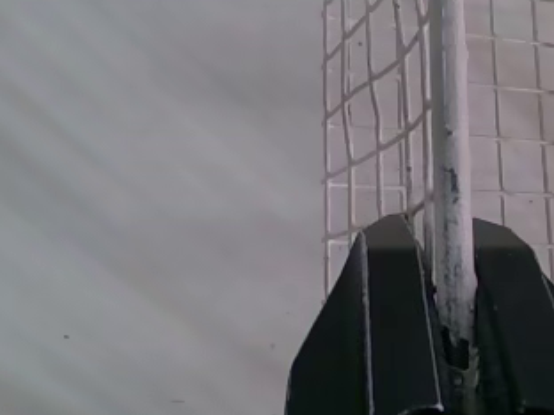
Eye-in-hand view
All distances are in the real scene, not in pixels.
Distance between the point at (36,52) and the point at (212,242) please Roughly 62 millimeters.
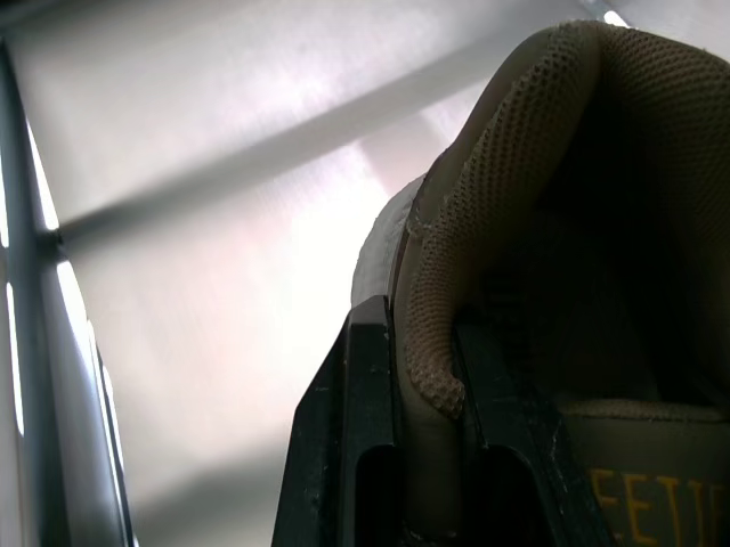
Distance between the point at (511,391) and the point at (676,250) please Roughly 52 millimeters.
